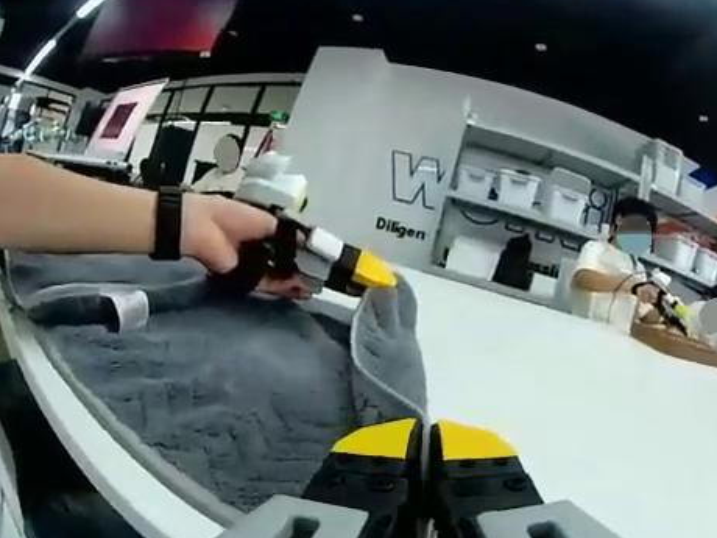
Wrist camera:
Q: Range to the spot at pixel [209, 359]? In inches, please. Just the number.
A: 7.9
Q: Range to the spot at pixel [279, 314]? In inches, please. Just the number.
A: 13.1
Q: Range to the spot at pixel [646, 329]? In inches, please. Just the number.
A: 30.3
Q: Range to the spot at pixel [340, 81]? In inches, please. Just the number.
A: 112.6
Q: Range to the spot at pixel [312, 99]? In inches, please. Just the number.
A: 115.1
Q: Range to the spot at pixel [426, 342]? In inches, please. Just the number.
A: 14.5
